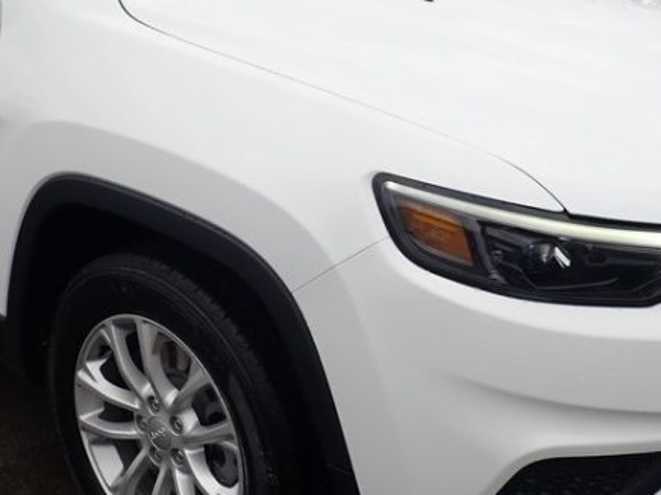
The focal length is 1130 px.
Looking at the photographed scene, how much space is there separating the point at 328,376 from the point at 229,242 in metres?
0.31

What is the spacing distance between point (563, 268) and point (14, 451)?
71.0 inches

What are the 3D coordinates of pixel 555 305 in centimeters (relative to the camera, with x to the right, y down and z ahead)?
(37, 9, 193)

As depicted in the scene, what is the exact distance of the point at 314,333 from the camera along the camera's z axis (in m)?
2.02

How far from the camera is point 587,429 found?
1.95 metres

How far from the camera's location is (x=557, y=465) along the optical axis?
2.00 meters

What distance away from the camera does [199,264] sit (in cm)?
225

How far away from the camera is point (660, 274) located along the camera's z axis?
1.95 m

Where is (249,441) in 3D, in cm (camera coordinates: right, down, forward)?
(-16, 37, 219)

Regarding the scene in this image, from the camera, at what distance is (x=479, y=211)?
1919mm

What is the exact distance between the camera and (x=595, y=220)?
1936mm

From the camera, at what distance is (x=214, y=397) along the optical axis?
91.5 inches

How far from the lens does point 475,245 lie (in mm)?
1922

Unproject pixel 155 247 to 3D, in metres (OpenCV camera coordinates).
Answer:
(-0.37, 0.00, 2.34)
